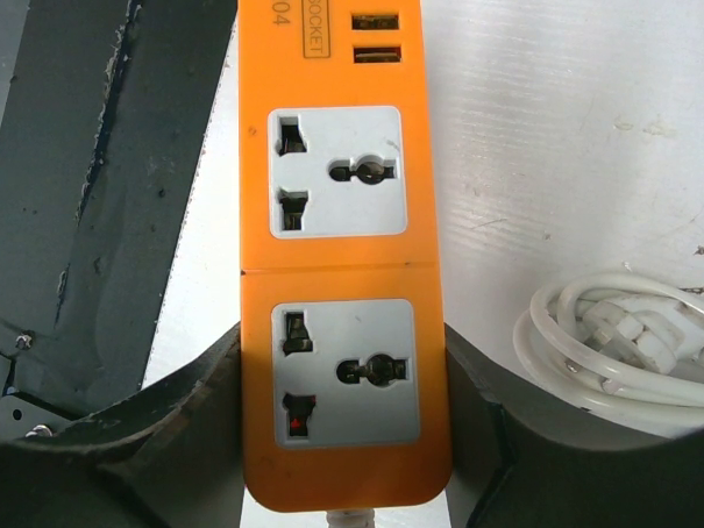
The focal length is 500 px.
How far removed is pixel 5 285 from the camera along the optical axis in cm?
28.7

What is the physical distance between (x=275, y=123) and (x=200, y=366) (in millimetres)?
65

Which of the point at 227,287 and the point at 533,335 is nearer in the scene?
the point at 533,335

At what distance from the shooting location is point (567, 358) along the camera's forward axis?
21.6 centimetres

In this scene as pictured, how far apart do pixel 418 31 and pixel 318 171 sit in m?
0.05

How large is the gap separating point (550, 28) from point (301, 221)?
0.16 m

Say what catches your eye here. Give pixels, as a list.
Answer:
- coiled white cable (648, 345)

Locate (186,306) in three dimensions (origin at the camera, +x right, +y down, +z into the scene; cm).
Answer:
(-8.6, 2.2, 26.0)

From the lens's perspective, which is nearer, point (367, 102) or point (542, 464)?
point (542, 464)

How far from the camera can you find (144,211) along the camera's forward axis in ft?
0.88

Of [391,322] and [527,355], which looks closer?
[391,322]

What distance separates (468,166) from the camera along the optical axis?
0.741 ft

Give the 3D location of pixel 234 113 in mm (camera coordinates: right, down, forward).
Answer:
(-59, -76, 254)

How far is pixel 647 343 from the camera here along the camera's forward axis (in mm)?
208

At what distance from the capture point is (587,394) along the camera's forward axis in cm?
21.2

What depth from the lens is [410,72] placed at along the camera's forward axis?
0.440 ft

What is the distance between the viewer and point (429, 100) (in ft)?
0.76

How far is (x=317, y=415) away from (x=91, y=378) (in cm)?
20.9
